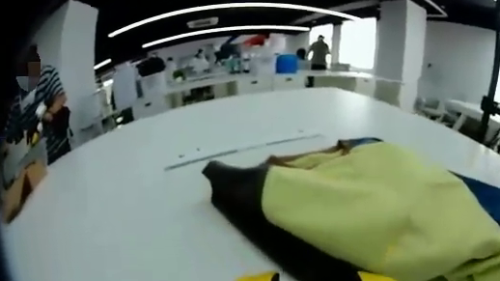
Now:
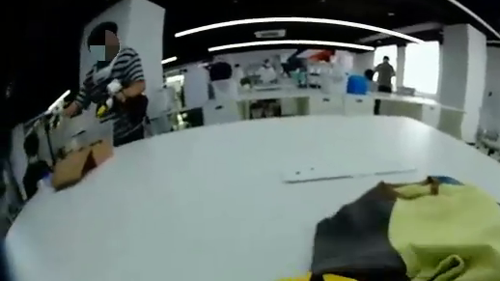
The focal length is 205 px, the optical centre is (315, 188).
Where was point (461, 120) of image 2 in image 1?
[399, 91]
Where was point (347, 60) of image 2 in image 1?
[281, 42]
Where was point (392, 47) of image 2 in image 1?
[328, 26]
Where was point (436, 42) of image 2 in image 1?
[373, 19]
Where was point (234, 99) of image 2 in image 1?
[162, 93]
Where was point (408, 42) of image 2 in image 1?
[344, 20]
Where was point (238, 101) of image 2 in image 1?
[167, 95]
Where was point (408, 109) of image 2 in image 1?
[342, 83]
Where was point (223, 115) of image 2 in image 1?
[151, 110]
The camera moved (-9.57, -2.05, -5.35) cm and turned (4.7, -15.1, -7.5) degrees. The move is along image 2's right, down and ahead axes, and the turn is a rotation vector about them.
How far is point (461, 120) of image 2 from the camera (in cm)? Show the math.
Match in image 1: (399, 91)
Lens distortion: too large to triangulate
Depth by eye ≈ 277.2 cm
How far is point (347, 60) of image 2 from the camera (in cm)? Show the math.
Match in image 1: (281, 42)
Lens distortion: too large to triangulate
Depth by eye ≈ 532.6 cm
